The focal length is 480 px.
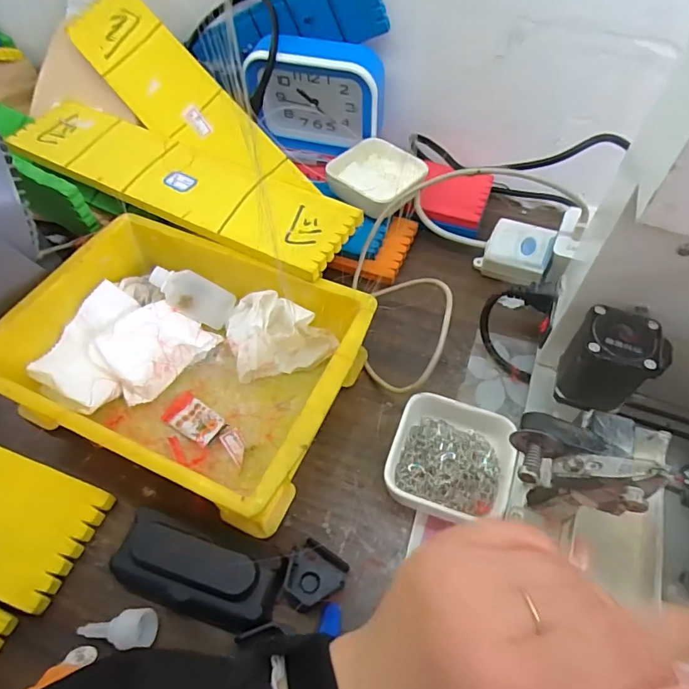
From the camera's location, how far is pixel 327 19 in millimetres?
462

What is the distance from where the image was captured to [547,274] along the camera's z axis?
0.407m

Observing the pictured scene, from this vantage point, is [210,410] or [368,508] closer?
[368,508]

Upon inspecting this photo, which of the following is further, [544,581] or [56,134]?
[56,134]

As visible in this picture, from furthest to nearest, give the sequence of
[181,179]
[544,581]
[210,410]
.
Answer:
[181,179] → [210,410] → [544,581]

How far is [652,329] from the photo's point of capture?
293mm

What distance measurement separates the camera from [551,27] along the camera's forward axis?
1.368 ft

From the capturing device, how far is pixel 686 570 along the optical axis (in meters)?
0.296

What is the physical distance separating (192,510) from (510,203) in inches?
17.60

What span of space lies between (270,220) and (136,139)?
0.185 m

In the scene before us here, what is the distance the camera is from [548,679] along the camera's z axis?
148 mm

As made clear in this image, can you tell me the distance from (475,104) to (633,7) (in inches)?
5.62

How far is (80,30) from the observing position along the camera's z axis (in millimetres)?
497

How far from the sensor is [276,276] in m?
0.386

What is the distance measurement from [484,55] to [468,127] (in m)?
0.066

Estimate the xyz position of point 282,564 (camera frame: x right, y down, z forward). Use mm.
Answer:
(-39, 140, 306)

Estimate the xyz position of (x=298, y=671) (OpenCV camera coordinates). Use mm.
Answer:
(-20, 144, 212)

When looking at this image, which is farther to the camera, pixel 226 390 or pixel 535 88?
pixel 535 88

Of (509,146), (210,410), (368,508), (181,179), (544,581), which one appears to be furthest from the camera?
(509,146)

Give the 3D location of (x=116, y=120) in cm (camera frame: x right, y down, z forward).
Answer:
(-23.1, -22.7, 48.8)

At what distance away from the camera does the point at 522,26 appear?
42.9 centimetres

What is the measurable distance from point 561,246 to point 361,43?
280 millimetres

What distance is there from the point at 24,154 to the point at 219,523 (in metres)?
0.395
